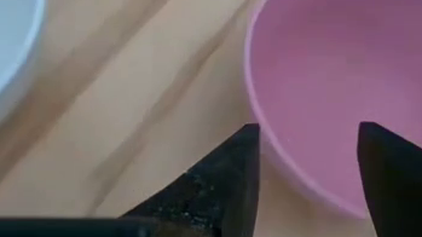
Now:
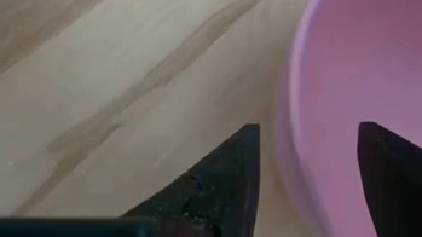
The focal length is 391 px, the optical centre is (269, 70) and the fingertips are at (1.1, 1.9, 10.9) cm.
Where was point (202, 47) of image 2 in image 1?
[186, 84]
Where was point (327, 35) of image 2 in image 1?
[271, 55]
